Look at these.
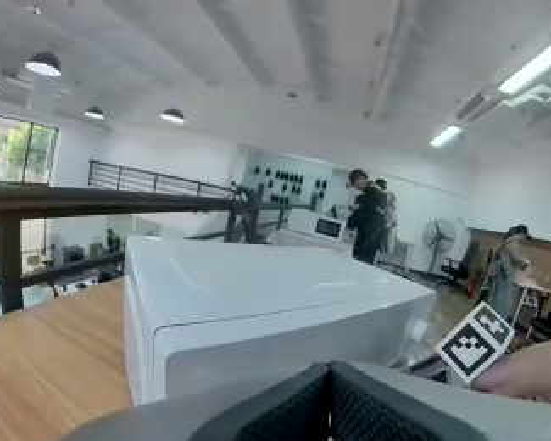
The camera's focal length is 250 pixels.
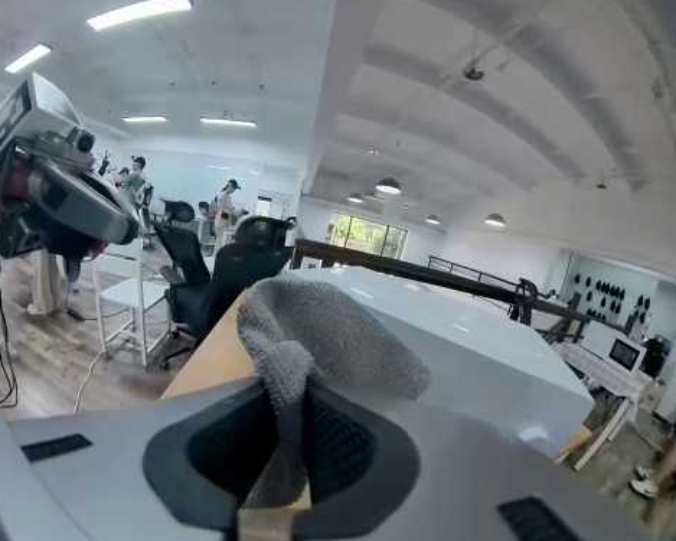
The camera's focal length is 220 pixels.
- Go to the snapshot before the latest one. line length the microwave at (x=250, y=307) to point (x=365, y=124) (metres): 5.7
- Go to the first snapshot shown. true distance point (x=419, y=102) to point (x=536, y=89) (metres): 2.7
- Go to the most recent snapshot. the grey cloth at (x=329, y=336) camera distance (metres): 0.1
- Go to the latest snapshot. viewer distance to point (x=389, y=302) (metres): 0.3
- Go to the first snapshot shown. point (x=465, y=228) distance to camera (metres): 4.6
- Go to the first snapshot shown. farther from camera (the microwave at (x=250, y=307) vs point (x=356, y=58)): point (x=356, y=58)
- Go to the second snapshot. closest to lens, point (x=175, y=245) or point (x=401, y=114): point (x=175, y=245)
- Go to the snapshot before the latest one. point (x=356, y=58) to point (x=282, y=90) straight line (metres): 2.2
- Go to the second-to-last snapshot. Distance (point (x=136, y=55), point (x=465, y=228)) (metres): 8.0
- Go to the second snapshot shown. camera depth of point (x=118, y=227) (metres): 0.1
